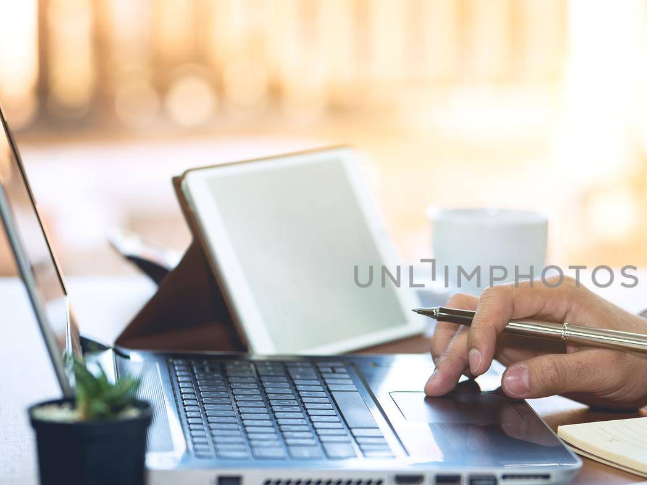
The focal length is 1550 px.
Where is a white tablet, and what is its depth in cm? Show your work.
Pixel: (299, 253)
Edge pixels: (215, 166), (386, 339)
Size in the image = sqrt((386 - 215)**2 + (339 - 166)**2) = 243 px
Physical size ~ 16.5 cm
Depth = focal length * physical size / size in the image = 1550 * 16.5 / 243 = 105.2 cm
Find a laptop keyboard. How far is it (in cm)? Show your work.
Pixel: (276, 411)
Edge pixels: (179, 397), (378, 426)
Size in the image = sqrt((378 - 179)**2 + (426 - 397)**2) = 201 px
Physical size ~ 10.2 cm
Depth = focal length * physical size / size in the image = 1550 * 10.2 / 201 = 78.7 cm
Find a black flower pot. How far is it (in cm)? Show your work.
Pixel: (90, 457)
Edge pixels: (37, 468), (146, 445)
Size in the image = sqrt((146 - 37)**2 + (468 - 445)**2) = 111 px
Physical size ~ 4.8 cm
Depth = focal length * physical size / size in the image = 1550 * 4.8 / 111 = 67.0 cm
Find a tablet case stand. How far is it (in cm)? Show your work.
Pixel: (186, 307)
Edge pixels: (178, 350), (180, 177)
Size in the image = sqrt((180 - 178)**2 + (350 - 177)**2) = 173 px
Physical size ~ 11.3 cm
Depth = focal length * physical size / size in the image = 1550 * 11.3 / 173 = 101.2 cm
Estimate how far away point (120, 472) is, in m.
0.672
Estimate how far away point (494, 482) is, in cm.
71.9
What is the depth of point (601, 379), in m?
0.863
